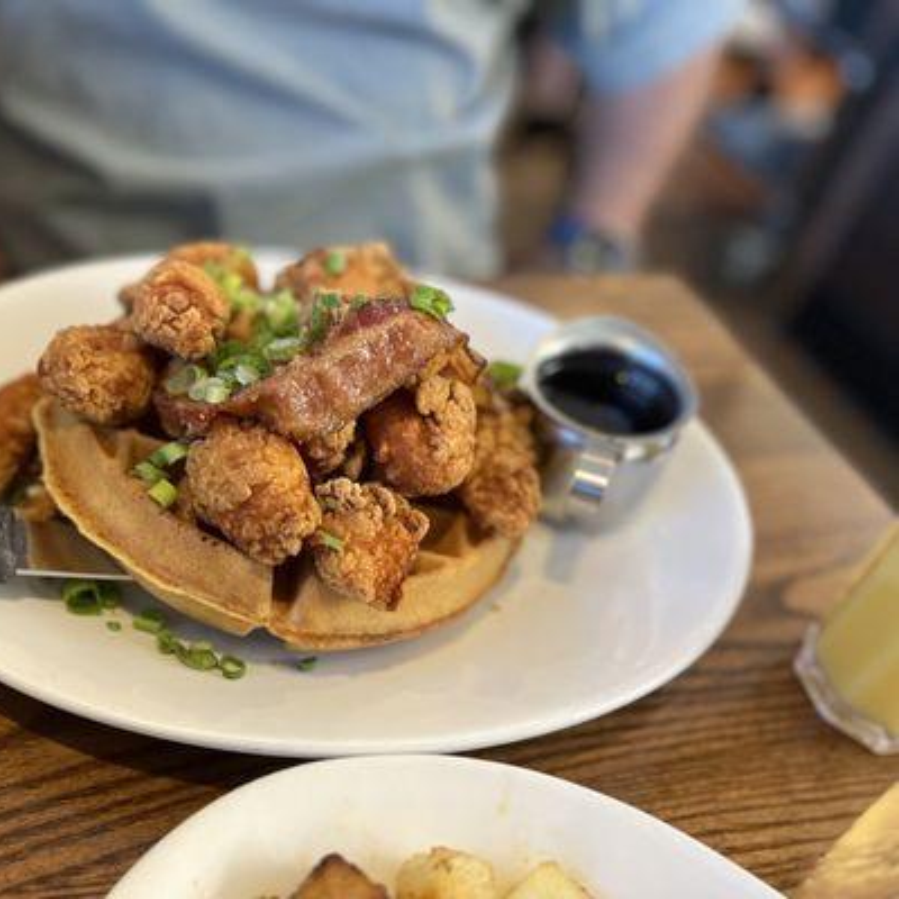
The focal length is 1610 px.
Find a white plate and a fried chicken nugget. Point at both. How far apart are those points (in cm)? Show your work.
White plate: pixel (347, 700), depth ≈ 51.7 cm
Fried chicken nugget: pixel (252, 491), depth ≈ 48.6 cm
Difference in the image plane ≈ 7.4 cm
Depth difference = 51.7 - 48.6 = 3.1 cm
Straight-line distance = sqrt(difference in the image plane^2 + depth difference^2) = sqrt(7.4^2 + 3.1^2) = 8.0 cm
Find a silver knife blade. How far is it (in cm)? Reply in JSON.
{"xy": [64, 554], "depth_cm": 52.7}
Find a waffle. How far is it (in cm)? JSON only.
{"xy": [232, 571], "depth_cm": 50.3}
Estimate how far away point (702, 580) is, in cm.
58.1
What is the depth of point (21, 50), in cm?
75.8
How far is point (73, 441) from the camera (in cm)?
53.3
